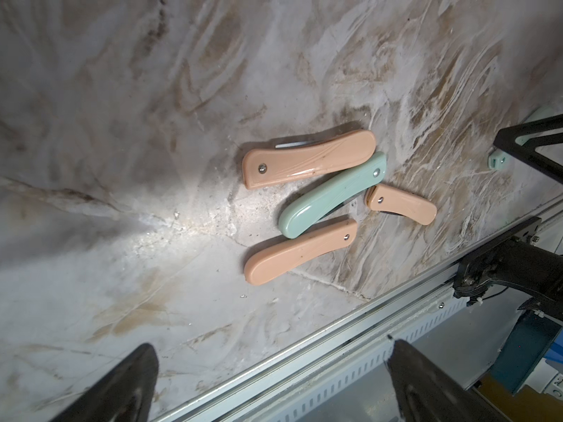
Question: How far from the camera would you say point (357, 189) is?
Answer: Depth: 18.4 cm.

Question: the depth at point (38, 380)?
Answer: Point (38, 380) sits about 13.0 cm away.

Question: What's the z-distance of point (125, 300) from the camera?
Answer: Maybe 13.8 cm.

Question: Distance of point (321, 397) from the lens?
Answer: It's 28.9 cm away.

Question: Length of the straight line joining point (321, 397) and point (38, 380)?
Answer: 27.8 cm or so.

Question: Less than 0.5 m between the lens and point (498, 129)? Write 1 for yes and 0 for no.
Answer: 1

